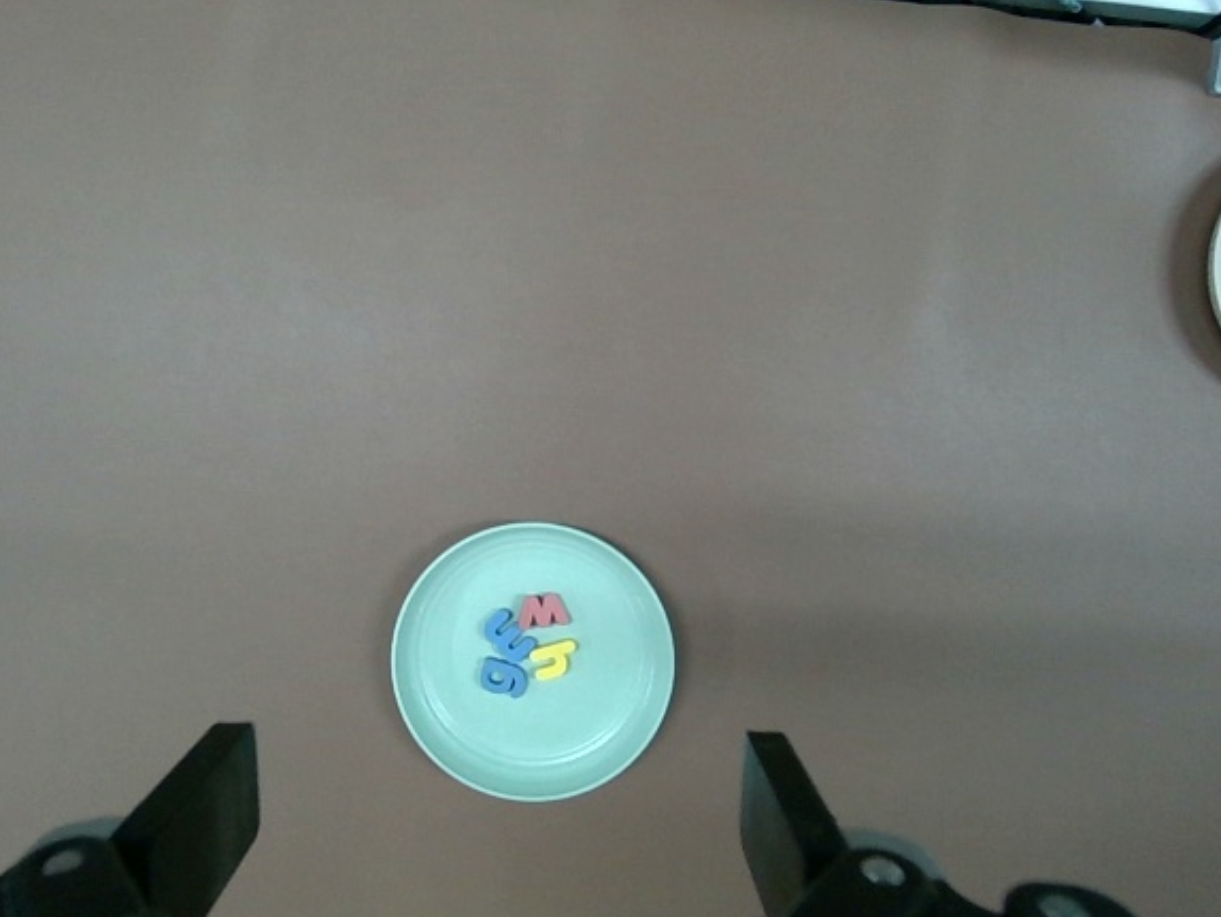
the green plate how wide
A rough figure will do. That'd be about 199 mm.
